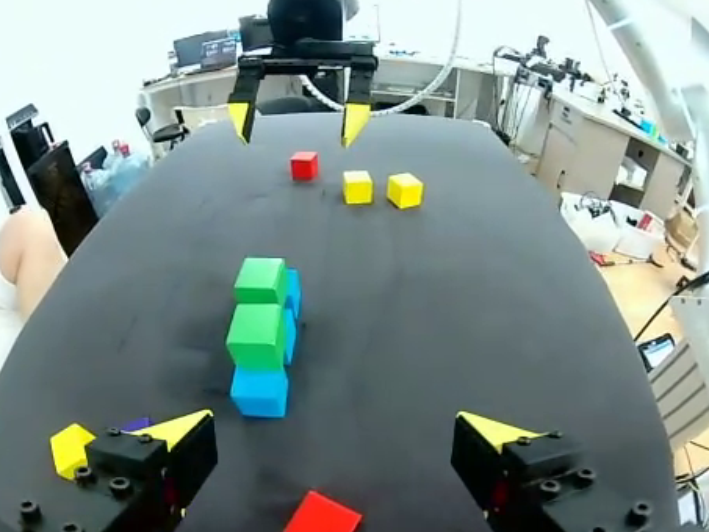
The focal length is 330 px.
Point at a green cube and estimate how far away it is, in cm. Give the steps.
Pixel: (257, 335)
Endpoints: (256, 305), (256, 370)
Size in pixels = 370 - 305 = 65 px
Real size ≈ 4.0 cm
Distance = focal length · real size / size in pixels = 330 · 4.0 / 65 = 20.3 cm
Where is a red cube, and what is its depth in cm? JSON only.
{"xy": [305, 168], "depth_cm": 42.3}
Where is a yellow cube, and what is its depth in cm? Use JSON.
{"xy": [403, 186], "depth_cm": 35.8}
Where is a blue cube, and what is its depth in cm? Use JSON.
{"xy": [260, 391], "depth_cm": 19.3}
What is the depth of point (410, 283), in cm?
29.4
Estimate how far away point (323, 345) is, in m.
0.252
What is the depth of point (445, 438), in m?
0.195
